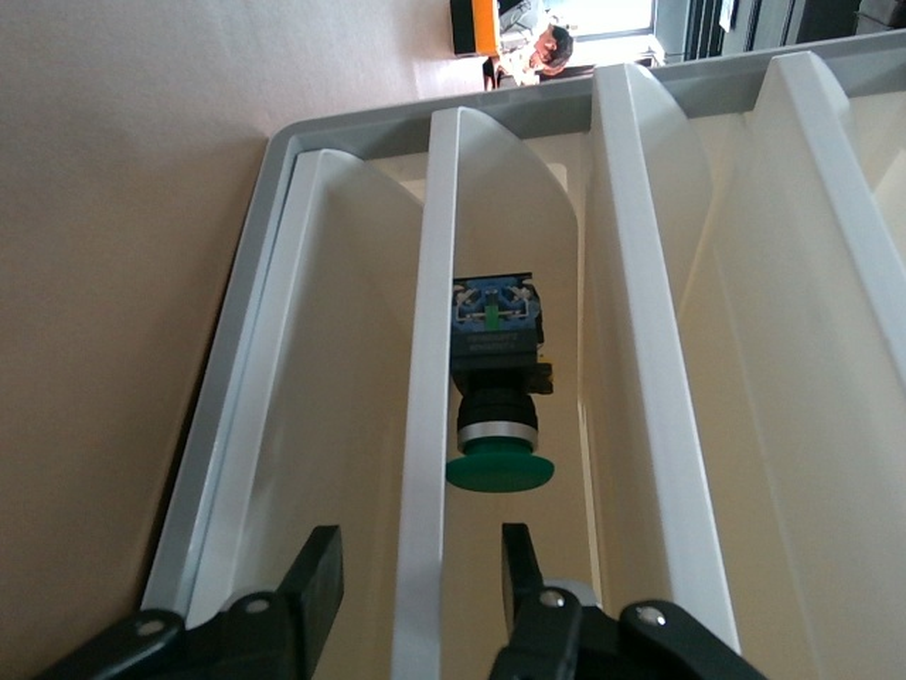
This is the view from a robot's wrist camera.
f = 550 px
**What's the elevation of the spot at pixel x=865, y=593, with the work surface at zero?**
212 millimeters

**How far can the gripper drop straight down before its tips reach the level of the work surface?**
83 millimeters

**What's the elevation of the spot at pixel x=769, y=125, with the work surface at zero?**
212 millimeters

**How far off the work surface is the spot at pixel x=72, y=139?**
0 millimeters

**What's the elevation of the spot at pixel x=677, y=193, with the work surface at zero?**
187 millimeters

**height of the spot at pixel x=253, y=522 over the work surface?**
27 millimeters

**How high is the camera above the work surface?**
122 millimeters

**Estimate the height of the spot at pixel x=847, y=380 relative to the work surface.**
213 millimeters

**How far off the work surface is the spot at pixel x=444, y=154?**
85 millimeters

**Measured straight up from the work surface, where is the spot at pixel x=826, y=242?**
212 millimeters

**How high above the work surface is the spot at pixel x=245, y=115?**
0 millimeters

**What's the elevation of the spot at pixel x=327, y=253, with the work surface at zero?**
31 millimeters

